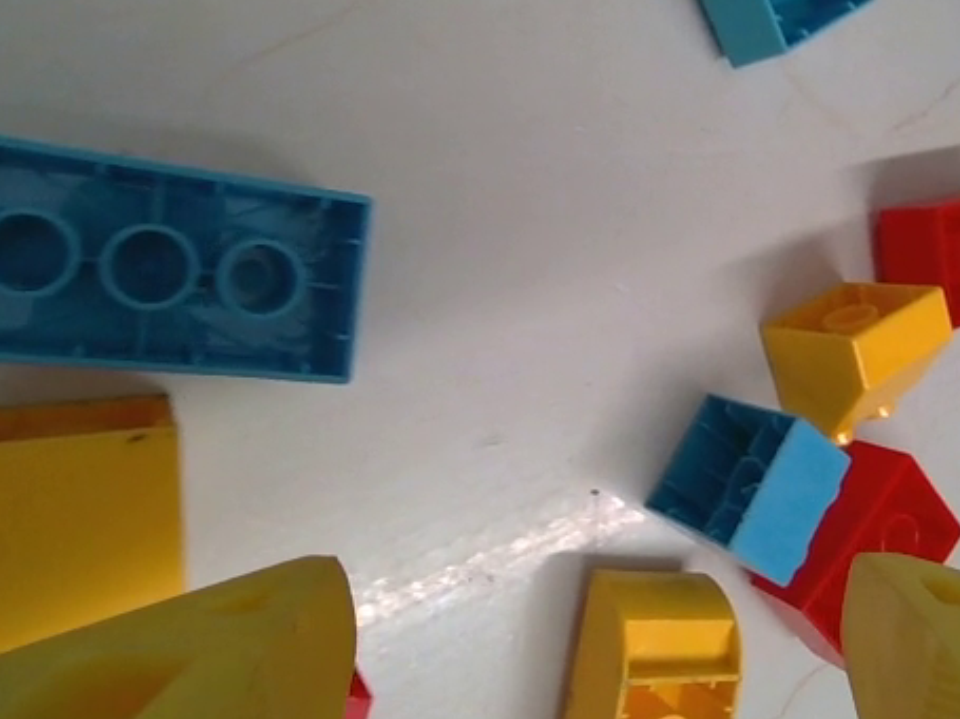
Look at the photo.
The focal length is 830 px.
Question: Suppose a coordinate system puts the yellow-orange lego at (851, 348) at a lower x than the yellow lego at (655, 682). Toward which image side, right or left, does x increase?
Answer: left

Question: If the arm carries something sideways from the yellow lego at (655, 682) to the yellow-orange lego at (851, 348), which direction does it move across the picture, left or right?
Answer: right

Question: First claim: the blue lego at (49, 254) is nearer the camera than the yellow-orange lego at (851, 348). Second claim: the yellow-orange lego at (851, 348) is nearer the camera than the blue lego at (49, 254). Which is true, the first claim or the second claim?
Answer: the first claim

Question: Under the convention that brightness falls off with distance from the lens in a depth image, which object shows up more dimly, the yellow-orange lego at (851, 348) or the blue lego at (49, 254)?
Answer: the yellow-orange lego

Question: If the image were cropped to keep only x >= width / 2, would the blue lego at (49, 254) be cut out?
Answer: yes

